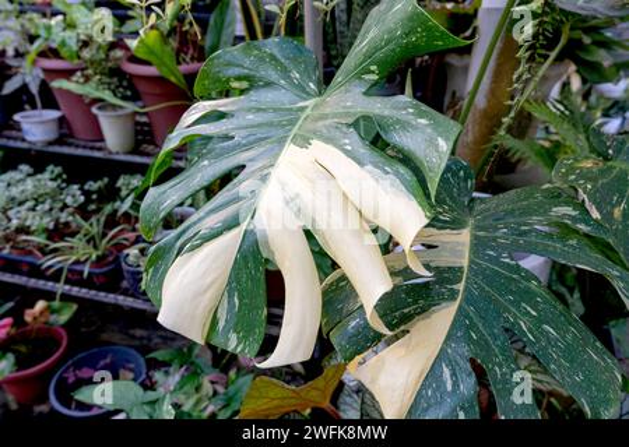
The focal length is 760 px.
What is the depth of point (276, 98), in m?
0.988
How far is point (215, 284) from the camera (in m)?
0.842
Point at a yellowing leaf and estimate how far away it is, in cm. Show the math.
Pixel: (288, 396)
Edges: (241, 408), (340, 379)
Size in the image = √((340 − 241)² + (408 − 379)²) = 103 px
Physical size ≈ 14.8 cm
Distance from the camera = focal length × physical size ÷ size in the image = 760 × 14.8 ÷ 103 = 109.2 cm
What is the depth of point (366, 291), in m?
0.798
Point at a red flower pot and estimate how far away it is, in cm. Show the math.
Pixel: (160, 94)
Edges: (147, 64), (172, 129)
Size in the image = √((172 − 147)² + (129 − 64)²) = 70 px
Physical size ≈ 13.7 cm
Distance from the camera = focal length × physical size ÷ size in the image = 760 × 13.7 ÷ 70 = 148.7 cm
